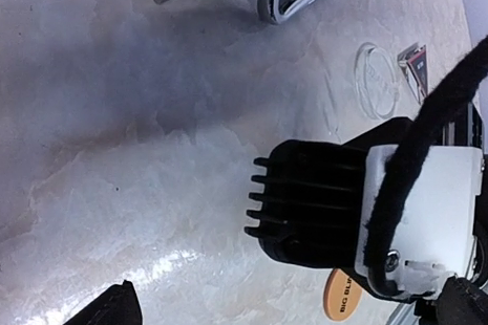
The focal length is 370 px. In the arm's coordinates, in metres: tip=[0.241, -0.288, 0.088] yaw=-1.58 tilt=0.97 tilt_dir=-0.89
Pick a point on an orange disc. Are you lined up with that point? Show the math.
Orange disc: pixel (341, 290)
Spot straight below the gripper: (146, 254)
Error right in the picture ≈ 0.150 m
Error up in the picture ≈ -0.058 m
Picture right, in the arm's axes = (cos(yaw), sin(yaw)) = (cos(-1.58), sin(-1.58)) = (-0.009, -1.000)
Picture up, in the arm's axes = (-sin(yaw), cos(yaw)) = (1.000, -0.009)
Move = error right * picture right + error up * picture up = 0.150 * (-0.009, -1.000) + (-0.058) * (1.000, -0.009) = (-0.059, -0.149) m
Goal = tip + move = (0.241, -0.288) + (-0.059, -0.149) = (0.182, -0.437) m
Length of the move = sqrt((-0.059)^2 + (-0.149)^2) = 0.160 m
Lined up (within 0.02 m)? 0.160 >= 0.02, so no
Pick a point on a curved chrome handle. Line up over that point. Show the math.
Curved chrome handle: pixel (276, 13)
Spot straight below the gripper: (146, 254)
Error right in the picture ≈ 0.068 m
Error up in the picture ≈ 0.122 m
Picture right, in the arm's axes = (cos(yaw), sin(yaw)) = (cos(-1.58), sin(-1.58)) = (-0.009, -1.000)
Picture up, in the arm's axes = (-sin(yaw), cos(yaw)) = (1.000, -0.009)
Move = error right * picture right + error up * picture up = 0.068 * (-0.009, -1.000) + 0.122 * (1.000, -0.009) = (0.121, -0.069) m
Goal = tip + move = (0.241, -0.288) + (0.121, -0.069) = (0.362, -0.357) m
Length of the move = sqrt(0.121^2 + (-0.069)^2) = 0.139 m
Lined up before the move (within 0.02 m)? 0.139 >= 0.02, so no
